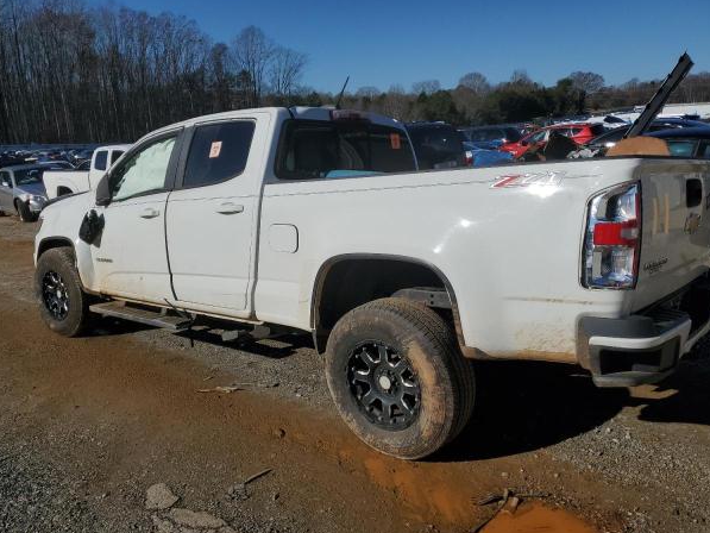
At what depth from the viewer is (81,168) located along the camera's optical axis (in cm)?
1805

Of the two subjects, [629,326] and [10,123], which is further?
[10,123]

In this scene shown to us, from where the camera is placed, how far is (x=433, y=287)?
3504 millimetres

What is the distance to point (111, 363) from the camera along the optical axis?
5.31 meters

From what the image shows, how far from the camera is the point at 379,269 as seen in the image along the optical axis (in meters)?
3.80

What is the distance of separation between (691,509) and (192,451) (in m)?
2.69

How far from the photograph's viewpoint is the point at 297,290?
377 centimetres

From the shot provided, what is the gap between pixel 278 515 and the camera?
2.97 meters

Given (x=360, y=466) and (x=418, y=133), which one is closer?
(x=360, y=466)

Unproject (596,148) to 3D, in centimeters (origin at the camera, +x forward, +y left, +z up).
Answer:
(970, -384, 188)

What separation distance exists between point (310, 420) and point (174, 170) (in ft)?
7.18

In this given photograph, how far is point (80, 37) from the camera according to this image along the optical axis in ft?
254

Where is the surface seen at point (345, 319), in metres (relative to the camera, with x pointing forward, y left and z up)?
(3.50, 0.05, -0.30)

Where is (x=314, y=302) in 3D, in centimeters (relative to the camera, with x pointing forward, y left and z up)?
(370, 25, -22)

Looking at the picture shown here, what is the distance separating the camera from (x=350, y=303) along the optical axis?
13.1 feet

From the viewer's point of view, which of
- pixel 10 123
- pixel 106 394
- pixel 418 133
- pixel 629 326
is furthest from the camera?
pixel 10 123

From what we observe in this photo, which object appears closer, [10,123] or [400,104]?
[400,104]

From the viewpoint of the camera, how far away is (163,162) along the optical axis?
492 cm

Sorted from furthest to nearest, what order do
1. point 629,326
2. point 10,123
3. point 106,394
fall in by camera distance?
point 10,123
point 106,394
point 629,326

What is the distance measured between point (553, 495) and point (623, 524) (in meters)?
0.35

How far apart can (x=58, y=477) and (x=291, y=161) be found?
7.95 feet

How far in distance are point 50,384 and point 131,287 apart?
982mm

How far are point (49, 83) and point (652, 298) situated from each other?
87.5 metres
